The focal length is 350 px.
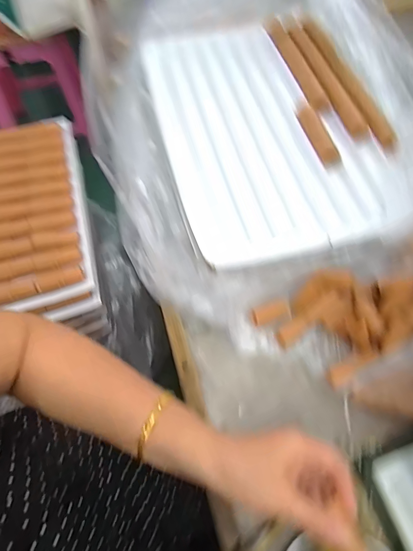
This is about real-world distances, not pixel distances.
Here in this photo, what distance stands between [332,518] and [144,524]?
10.65 inches

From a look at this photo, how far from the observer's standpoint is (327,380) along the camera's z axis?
407 millimetres

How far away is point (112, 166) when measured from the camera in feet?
1.70

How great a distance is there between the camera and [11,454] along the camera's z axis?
324mm

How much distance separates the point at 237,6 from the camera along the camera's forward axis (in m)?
0.59

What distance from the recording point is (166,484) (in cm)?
45.5

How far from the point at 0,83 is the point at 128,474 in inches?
66.58

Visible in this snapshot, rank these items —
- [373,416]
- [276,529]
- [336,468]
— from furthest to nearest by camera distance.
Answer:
[373,416] > [276,529] > [336,468]

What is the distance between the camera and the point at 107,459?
42.6cm

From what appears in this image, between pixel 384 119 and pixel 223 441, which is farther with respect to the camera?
pixel 384 119

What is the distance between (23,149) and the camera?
1.756 ft

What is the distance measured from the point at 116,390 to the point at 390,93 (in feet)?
1.85

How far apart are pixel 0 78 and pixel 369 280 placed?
5.597ft

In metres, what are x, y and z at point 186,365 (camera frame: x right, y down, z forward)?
(-0.023, 0.105, 0.409)

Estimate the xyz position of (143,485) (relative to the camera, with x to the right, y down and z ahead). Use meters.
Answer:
(-0.079, 0.264, 0.439)

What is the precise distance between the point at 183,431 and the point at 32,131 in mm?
514

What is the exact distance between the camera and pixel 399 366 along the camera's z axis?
38.3 centimetres

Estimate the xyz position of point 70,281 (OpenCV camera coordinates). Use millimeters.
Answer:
(-173, 7, 446)

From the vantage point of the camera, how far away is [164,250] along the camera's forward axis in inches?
17.54

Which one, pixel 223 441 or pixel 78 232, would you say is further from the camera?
pixel 78 232

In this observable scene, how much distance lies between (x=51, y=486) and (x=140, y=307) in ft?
1.69

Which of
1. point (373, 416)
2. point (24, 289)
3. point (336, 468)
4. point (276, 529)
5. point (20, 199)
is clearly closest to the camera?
point (336, 468)

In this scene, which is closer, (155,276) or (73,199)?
(155,276)
